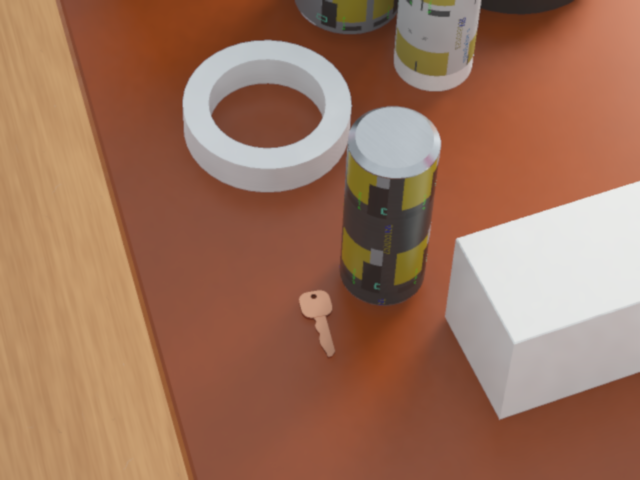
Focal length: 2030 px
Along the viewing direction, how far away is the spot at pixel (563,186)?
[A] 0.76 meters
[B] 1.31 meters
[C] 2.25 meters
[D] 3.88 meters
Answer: B
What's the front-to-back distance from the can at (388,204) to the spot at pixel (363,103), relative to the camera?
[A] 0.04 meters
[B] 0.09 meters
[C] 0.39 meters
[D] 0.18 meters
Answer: D
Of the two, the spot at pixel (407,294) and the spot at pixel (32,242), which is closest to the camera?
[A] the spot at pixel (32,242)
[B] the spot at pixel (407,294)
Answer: B
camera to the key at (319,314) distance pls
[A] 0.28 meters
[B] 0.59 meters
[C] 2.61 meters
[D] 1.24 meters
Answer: D
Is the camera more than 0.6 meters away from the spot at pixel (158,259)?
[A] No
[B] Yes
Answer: B
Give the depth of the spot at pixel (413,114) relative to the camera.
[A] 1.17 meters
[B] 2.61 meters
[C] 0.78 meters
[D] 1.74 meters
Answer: A
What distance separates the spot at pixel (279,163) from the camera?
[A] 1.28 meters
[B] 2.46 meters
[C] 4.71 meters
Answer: A
